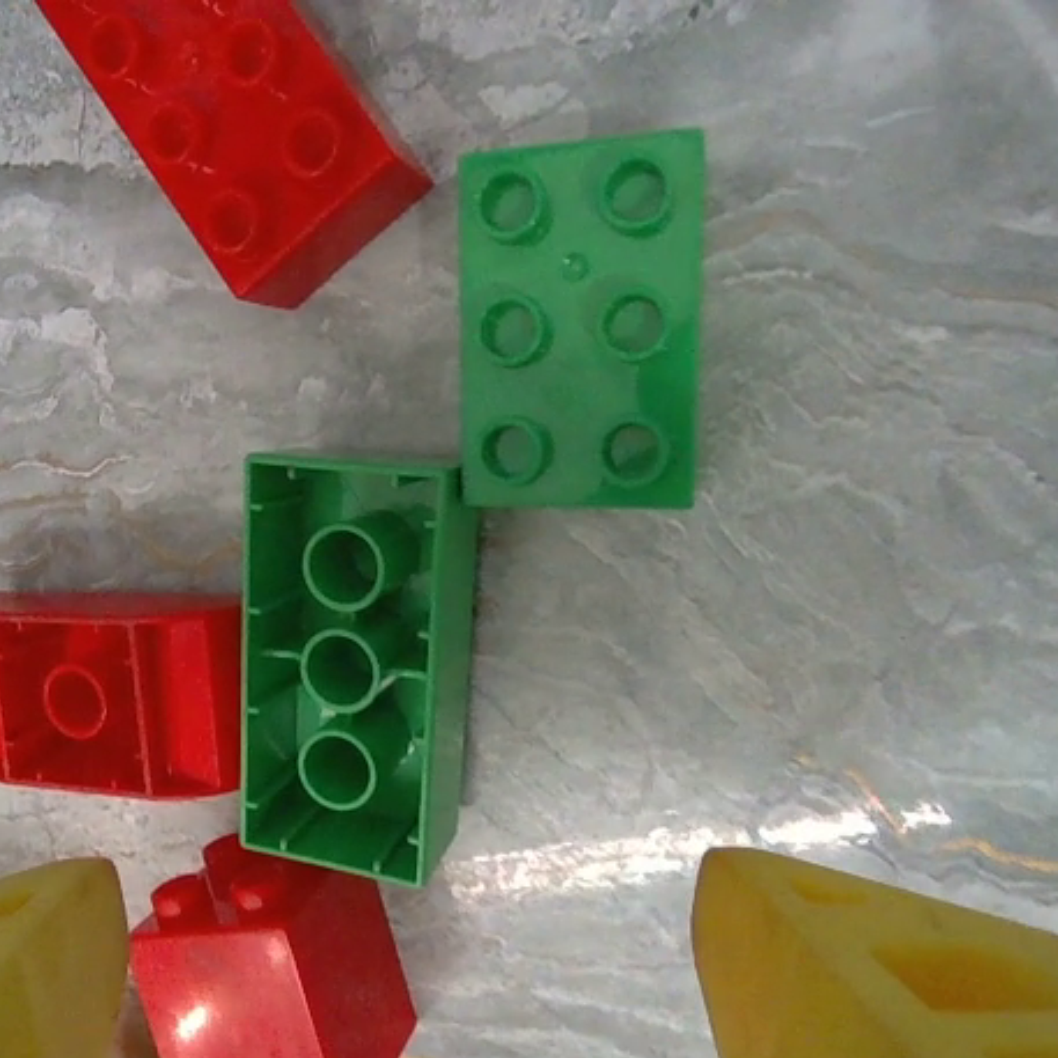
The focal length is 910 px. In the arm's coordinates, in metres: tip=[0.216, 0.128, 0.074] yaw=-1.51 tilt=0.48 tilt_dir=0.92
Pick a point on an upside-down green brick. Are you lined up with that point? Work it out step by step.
Upside-down green brick: pixel (355, 670)
Where the gripper would land: (544, 722)
Gap right in the picture: about -0.027 m
Gap up in the picture: about 0.011 m
Picture right, in the arm's axes = (cos(yaw), sin(yaw)) = (cos(-1.51), sin(-1.51)) = (0.061, -0.998)
Picture up, in the arm's axes = (-sin(yaw), cos(yaw)) = (0.998, 0.061)
Move = gap right * picture right + gap up * picture up = -0.027 * (0.061, -0.998) + 0.011 * (0.998, 0.061) = (0.009, 0.028) m
Goal = tip + move = (0.216, 0.128) + (0.009, 0.028) = (0.225, 0.156) m
Length of the move = sqrt(0.009^2 + 0.028^2) = 0.029 m
Lined up (within 0.02 m)? 0.029 >= 0.02, so no
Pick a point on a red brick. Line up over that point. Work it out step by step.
Red brick: pixel (272, 996)
Where the gripper would land: (544, 722)
Gap right in the picture: about -0.035 m
Gap up in the picture: about -0.038 m
Picture right, in the arm's axes = (cos(yaw), sin(yaw)) = (cos(-1.51), sin(-1.51)) = (0.061, -0.998)
Picture up, in the arm's axes = (-sin(yaw), cos(yaw)) = (0.998, 0.061)
Move = gap right * picture right + gap up * picture up = -0.035 * (0.061, -0.998) + (-0.038) * (0.998, 0.061) = (-0.040, 0.033) m
Goal = tip + move = (0.216, 0.128) + (-0.040, 0.033) = (0.176, 0.161) m
Length of the move = sqrt((-0.040)^2 + 0.033^2) = 0.052 m
Lined up before moving (within 0.02 m)? 0.052 >= 0.02, so no
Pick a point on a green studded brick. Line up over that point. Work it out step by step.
Green studded brick: pixel (584, 313)
Where the gripper would land: (544, 722)
Gap right in the picture: about 0.010 m
Gap up in the picture: about 0.063 m
Picture right, in the arm's axes = (cos(yaw), sin(yaw)) = (cos(-1.51), sin(-1.51)) = (0.061, -0.998)
Picture up, in the arm's axes = (-sin(yaw), cos(yaw)) = (0.998, 0.061)
Move = gap right * picture right + gap up * picture up = 0.010 * (0.061, -0.998) + 0.063 * (0.998, 0.061) = (0.063, -0.006) m
Goal = tip + move = (0.216, 0.128) + (0.063, -0.006) = (0.279, 0.122) m
Length of the move = sqrt(0.063^2 + (-0.006)^2) = 0.063 m
Lined up before moving (within 0.02 m)? 0.063 >= 0.02, so no
